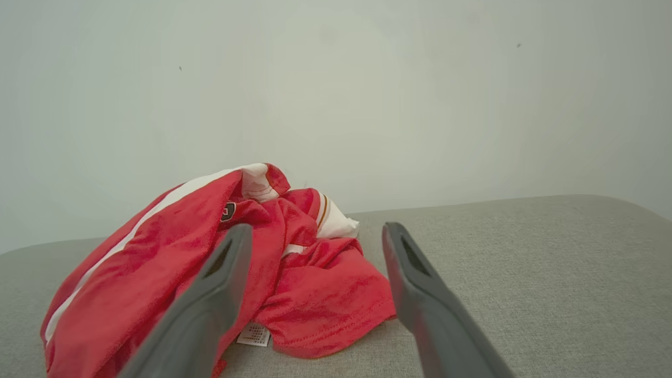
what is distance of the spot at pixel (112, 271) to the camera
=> 9 in.
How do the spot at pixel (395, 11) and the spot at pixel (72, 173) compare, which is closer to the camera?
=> The spot at pixel (395, 11).
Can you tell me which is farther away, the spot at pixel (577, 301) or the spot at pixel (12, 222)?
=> The spot at pixel (12, 222).
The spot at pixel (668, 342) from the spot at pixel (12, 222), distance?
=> 46 in.
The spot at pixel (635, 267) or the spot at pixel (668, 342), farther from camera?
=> The spot at pixel (635, 267).
